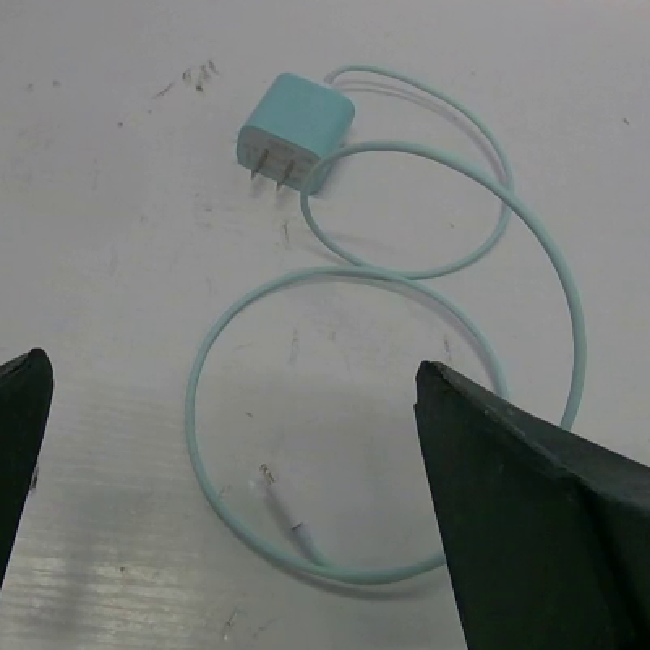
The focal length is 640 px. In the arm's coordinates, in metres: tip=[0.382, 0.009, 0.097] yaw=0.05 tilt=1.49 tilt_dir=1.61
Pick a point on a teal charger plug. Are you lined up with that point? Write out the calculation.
Teal charger plug: at (294, 135)
Spot straight below the gripper: (204, 487)
Gap right in the picture ≈ 0.027 m
Gap up in the picture ≈ 0.146 m
Picture right, in the arm's axes = (cos(yaw), sin(yaw)) = (cos(0.05), sin(0.05)) = (0.999, 0.050)
Picture up, in the arm's axes = (-sin(yaw), cos(yaw)) = (-0.050, 0.999)
Move = gap right × picture right + gap up × picture up = 0.027 × (0.999, 0.050) + 0.146 × (-0.050, 0.999) = (0.020, 0.147) m
Target = tip + move = (0.382, 0.009) + (0.020, 0.147) = (0.402, 0.156) m
Distance to move = √(0.020² + 0.147²) = 0.148 m
Lined up (within 0.02 m)? 0.148 ≥ 0.02, so no
